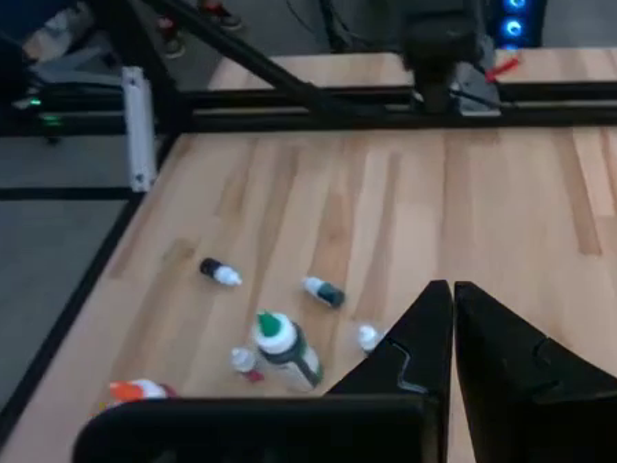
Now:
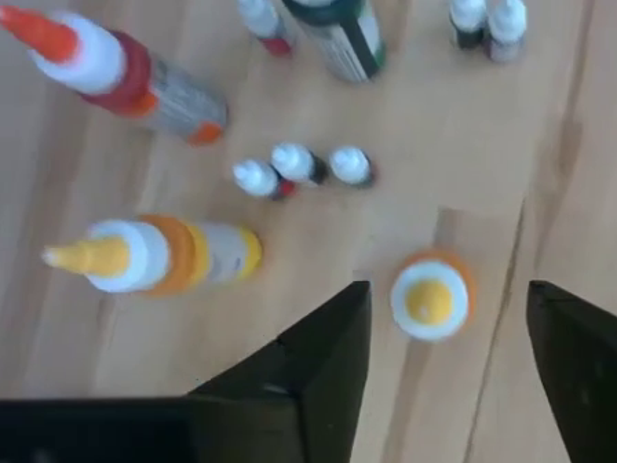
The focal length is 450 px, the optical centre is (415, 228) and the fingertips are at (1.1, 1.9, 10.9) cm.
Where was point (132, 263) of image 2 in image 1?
out of view
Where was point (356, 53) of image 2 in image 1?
[303, 374]
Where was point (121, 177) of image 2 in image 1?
out of view
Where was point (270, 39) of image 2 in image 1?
[249, 372]
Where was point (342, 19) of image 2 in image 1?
[294, 358]
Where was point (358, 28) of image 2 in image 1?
[304, 361]
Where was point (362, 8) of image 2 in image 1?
[305, 350]
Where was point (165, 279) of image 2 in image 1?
out of view
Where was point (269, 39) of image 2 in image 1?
[248, 372]
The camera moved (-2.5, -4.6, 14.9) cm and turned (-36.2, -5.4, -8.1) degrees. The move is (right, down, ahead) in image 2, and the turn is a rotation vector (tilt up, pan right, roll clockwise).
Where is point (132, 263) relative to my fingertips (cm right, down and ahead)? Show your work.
Same point in image 1: out of view, so can't triangulate
Depth ≈ 16.6 cm
Right of the camera = (x - centre x) · depth / focal length = (132 - 415) · 16.6 / 450 = -10.4 cm
Down from the camera = (y - centre y) · depth / focal length = (263 - 228) · 16.6 / 450 = 1.3 cm
Offset = (right, down, depth) - fingertips = (-10.4, 1.3, 16.6) - (1.1, 1.9, 10.9) = (-11.5, -0.6, 5.7) cm
Would closing now pinch that exact spot? no
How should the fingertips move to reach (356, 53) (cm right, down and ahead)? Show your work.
Same point in image 1: (303, 374)
Lens distortion: small, but the point shifts too little to triangulate reliably
Depth ≈ 22.1 cm
Right of the camera = (x - centre x) · depth / focal length = (356 - 415) · 22.1 / 450 = -2.9 cm
Down from the camera = (y - centre y) · depth / focal length = (53 - 228) · 22.1 / 450 = -8.6 cm
Offset = (right, down, depth) - fingertips = (-2.9, -8.6, 22.1) - (1.1, 1.9, 10.9) = (-4.0, -10.5, 11.2) cm
Would closing now pinch that exact spot? no
